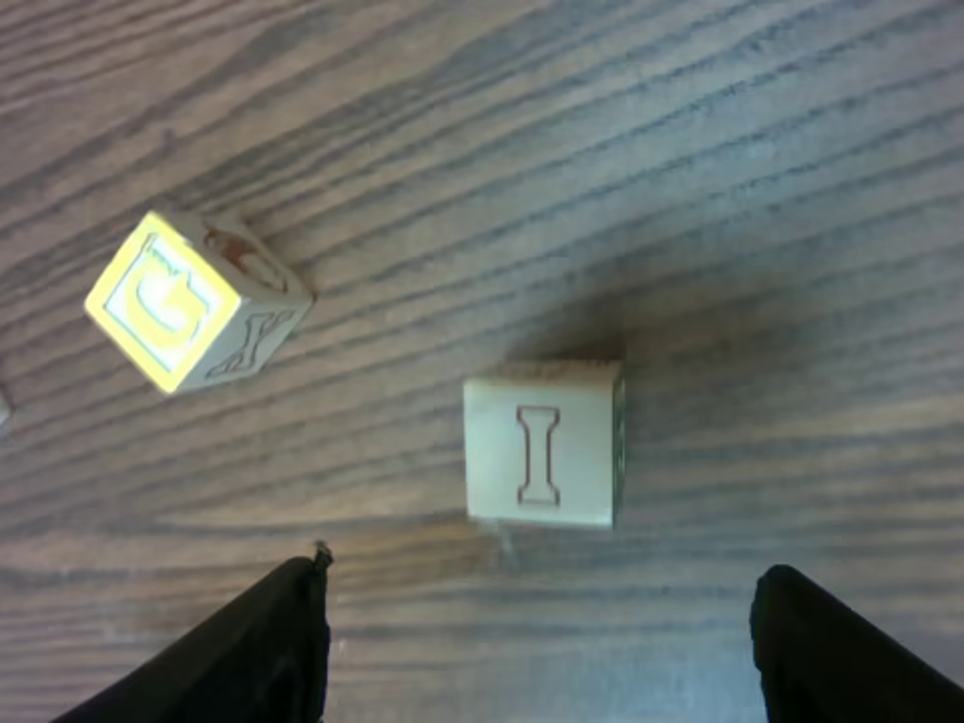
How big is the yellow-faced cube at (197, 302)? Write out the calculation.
Actual span ≈ 4.1 cm
Endpoints: (128, 238), (262, 363)
Span in the image = √((262 − 128)² + (363 − 238)²) = 183 px
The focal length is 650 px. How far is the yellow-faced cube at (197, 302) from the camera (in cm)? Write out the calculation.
Distance from the camera = focal length × actual span / span in the image = 650 × 4.1 / 183 = 14.6 cm
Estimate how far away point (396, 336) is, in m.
0.164
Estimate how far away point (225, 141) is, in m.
0.167
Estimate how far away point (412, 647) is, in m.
0.174
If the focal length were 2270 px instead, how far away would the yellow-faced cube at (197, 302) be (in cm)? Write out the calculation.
Distance from the camera = focal length × actual span / span in the image = 2270 × 4.1 / 183 = 50.9 cm
